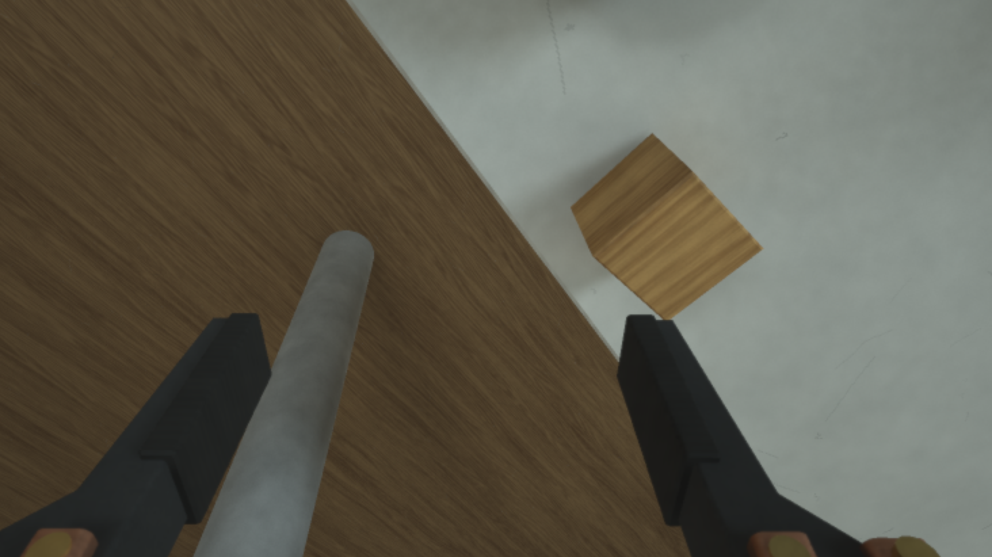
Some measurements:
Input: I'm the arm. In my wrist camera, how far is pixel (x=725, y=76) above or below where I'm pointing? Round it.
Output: 3cm up
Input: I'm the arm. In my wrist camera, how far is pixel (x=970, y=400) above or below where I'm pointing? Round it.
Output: 14cm down
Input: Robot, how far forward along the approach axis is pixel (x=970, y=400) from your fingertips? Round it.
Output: About 13cm
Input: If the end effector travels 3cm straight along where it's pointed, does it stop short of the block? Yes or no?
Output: Yes
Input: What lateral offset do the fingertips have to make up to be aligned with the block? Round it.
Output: 7cm right
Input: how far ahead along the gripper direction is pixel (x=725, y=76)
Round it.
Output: About 12cm
